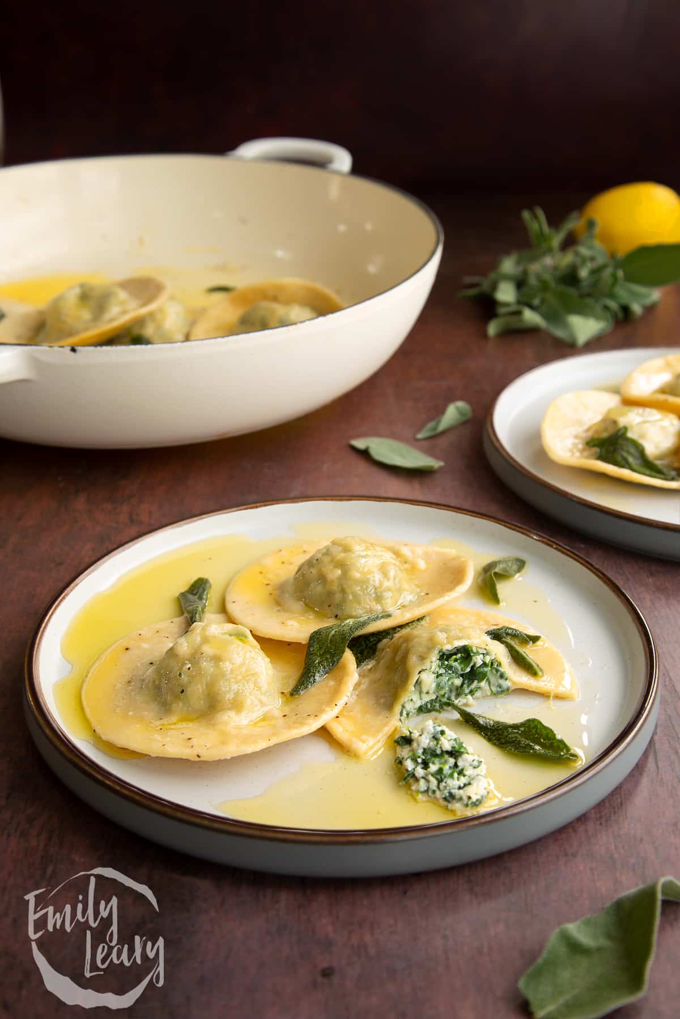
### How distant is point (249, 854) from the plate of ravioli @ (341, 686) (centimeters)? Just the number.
8.1

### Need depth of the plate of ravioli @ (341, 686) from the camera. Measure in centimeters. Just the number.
53.7

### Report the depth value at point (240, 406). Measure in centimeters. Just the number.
69.2

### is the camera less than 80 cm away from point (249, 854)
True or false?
True

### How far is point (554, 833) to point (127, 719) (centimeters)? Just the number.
15.1

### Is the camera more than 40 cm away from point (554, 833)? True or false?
True

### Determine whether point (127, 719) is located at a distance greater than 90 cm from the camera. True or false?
False

